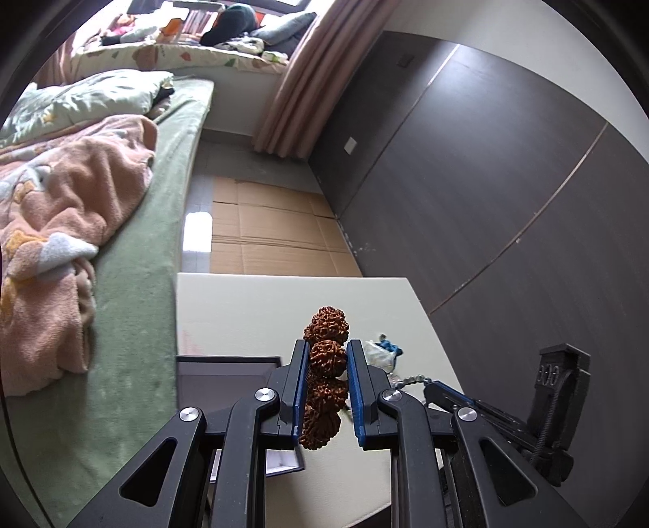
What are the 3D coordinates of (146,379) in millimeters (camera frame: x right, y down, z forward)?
(-191, 103, 200)

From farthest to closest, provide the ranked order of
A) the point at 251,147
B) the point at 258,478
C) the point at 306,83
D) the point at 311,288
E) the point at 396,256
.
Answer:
the point at 251,147 > the point at 306,83 > the point at 396,256 > the point at 311,288 > the point at 258,478

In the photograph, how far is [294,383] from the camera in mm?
84

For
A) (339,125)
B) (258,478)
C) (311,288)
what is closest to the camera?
(258,478)

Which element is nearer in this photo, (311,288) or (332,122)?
(311,288)

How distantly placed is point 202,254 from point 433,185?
916mm

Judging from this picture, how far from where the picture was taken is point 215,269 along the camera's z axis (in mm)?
854

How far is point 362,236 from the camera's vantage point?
1.204 m

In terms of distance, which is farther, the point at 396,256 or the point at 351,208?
the point at 351,208

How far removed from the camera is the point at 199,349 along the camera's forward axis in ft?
0.826

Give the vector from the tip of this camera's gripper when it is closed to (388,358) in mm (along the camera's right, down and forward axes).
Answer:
(86, 69, 195)

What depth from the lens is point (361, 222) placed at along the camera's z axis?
120.6cm

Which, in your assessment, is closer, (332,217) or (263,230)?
(263,230)

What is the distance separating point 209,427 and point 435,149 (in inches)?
41.31

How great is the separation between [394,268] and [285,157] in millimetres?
1190

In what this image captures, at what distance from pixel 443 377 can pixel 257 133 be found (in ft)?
5.295

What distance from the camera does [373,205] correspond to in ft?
3.700

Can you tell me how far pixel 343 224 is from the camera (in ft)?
4.373

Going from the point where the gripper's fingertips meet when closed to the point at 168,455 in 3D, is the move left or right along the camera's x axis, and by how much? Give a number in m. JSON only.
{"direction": "left", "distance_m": 0.045}

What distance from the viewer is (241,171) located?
4.255 ft

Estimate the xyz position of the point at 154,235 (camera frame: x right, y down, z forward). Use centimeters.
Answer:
(-26.1, -7.1, 30.9)

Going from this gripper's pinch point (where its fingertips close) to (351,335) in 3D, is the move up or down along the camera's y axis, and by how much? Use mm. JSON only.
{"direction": "down", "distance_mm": 45}

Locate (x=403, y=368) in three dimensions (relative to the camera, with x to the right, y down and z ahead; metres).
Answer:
(0.124, 0.139, 0.372)

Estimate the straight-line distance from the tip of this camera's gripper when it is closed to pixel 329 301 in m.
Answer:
0.259

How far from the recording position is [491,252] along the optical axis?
653 mm

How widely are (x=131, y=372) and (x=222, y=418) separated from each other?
8.70 inches

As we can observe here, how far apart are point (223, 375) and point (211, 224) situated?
90.9cm
